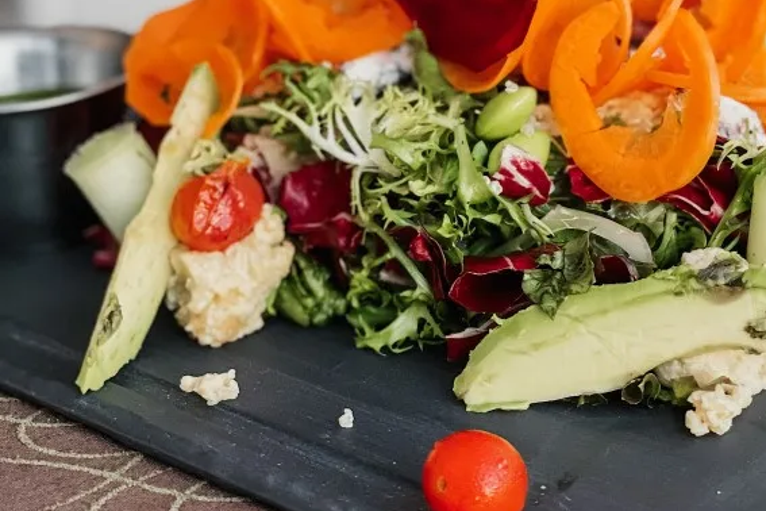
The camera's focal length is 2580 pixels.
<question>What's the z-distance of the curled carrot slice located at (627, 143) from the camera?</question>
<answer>~64.1cm</answer>
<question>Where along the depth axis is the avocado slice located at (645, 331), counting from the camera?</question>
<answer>~61.3cm</answer>
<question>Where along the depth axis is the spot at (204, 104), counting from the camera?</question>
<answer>~69.1cm</answer>
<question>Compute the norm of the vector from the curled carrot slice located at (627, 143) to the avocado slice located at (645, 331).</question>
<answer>~5.2cm</answer>
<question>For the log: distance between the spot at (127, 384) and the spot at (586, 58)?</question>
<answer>~14.0cm</answer>
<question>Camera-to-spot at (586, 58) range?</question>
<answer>~65.0cm</answer>
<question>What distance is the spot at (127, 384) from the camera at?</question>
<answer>~63.9cm</answer>
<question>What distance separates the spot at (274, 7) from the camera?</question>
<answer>~68.6cm</answer>
